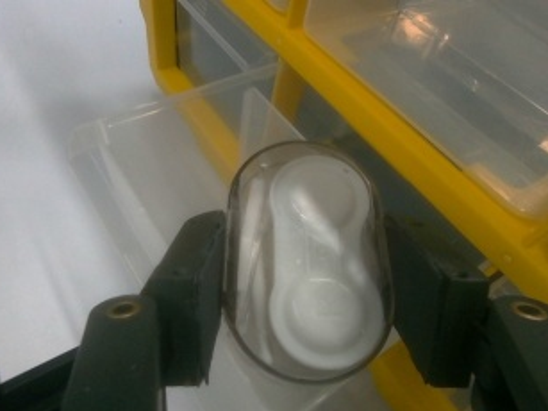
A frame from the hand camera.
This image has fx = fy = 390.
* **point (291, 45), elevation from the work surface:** 11.6 cm
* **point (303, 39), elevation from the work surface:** 11.9 cm
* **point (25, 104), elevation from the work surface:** 0.0 cm
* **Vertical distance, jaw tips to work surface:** 11.1 cm
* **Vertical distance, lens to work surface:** 20.5 cm
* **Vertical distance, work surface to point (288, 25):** 12.0 cm
